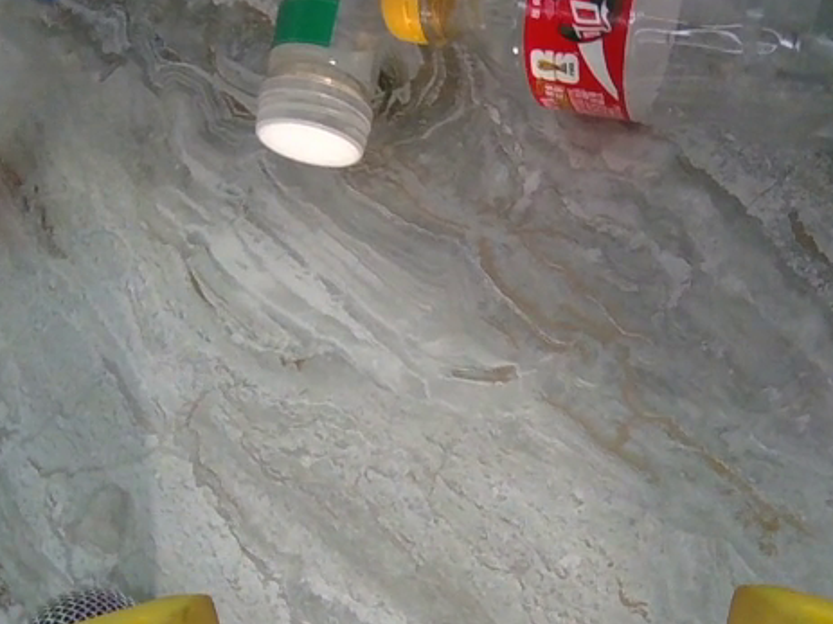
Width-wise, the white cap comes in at 3.9 cm.
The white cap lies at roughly 24.0 cm from the camera.
